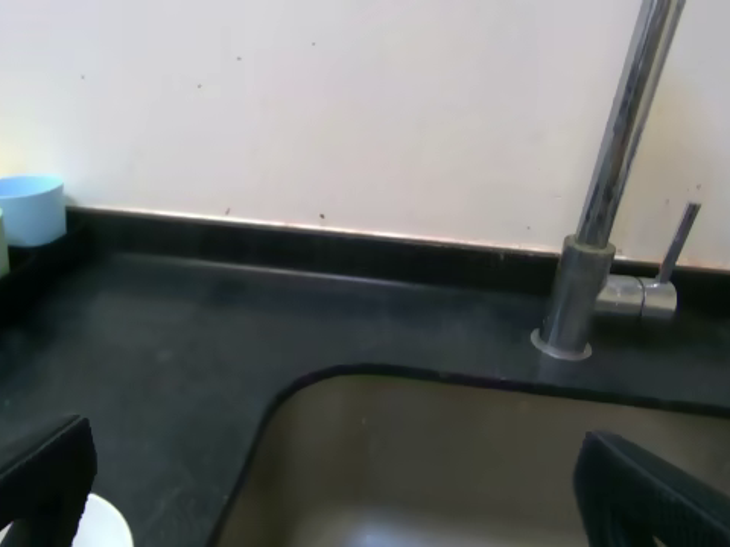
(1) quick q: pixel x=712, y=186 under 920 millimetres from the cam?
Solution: Yes.
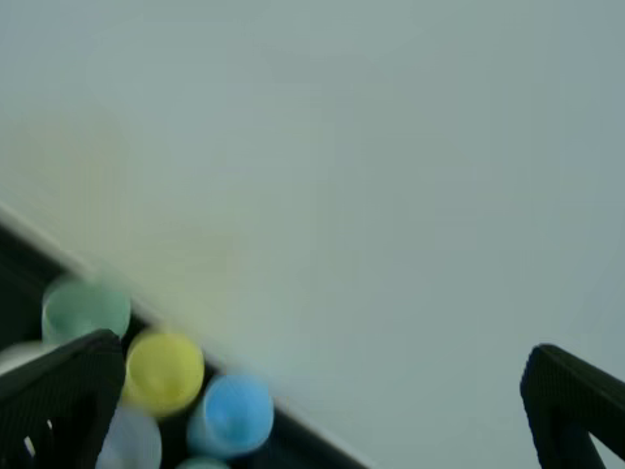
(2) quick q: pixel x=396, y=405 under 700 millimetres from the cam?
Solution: Yes.
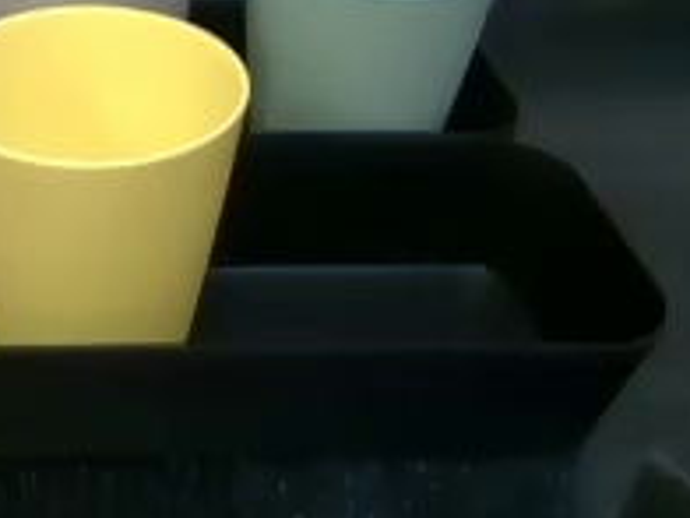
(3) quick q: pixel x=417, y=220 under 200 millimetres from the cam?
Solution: No.
